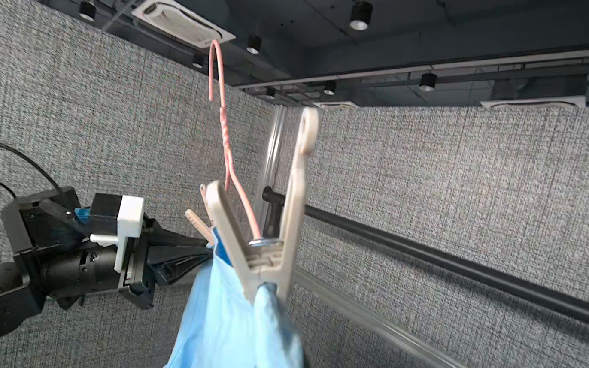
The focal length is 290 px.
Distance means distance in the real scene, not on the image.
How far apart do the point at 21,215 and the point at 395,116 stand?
69.7cm

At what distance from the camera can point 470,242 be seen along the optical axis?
1.840 ft

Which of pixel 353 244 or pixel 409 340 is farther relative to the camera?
pixel 353 244

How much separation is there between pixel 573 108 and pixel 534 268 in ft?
0.817

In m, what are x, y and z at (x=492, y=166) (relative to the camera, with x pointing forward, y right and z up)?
(0.551, 0.367, 0.029)

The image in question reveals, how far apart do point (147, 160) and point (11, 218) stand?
44.6 cm

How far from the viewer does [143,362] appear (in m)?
0.810

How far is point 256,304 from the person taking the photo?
8.8 cm

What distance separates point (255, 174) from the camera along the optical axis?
98.8 centimetres

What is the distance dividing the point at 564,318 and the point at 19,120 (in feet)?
3.349

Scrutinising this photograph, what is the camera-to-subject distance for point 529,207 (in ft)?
1.659

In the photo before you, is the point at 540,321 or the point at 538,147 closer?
the point at 540,321

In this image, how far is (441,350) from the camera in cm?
57.1

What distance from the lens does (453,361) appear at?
1.805 ft

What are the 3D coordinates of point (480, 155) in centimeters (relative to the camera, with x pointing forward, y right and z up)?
(56.9, 35.4, 5.0)

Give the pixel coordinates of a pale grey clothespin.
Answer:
[266, 268]

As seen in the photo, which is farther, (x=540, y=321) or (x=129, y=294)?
(x=540, y=321)

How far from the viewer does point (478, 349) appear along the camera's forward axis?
1.727 ft
